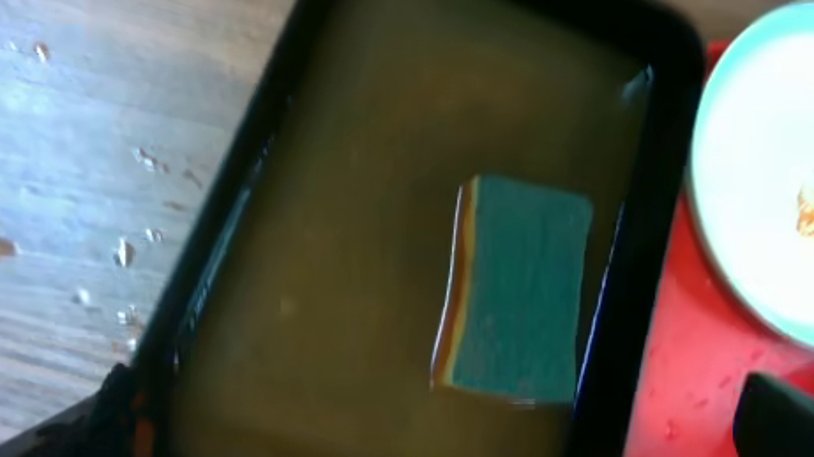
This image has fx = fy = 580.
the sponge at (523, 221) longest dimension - 0.09m
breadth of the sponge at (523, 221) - 0.06m
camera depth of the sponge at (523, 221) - 0.26m
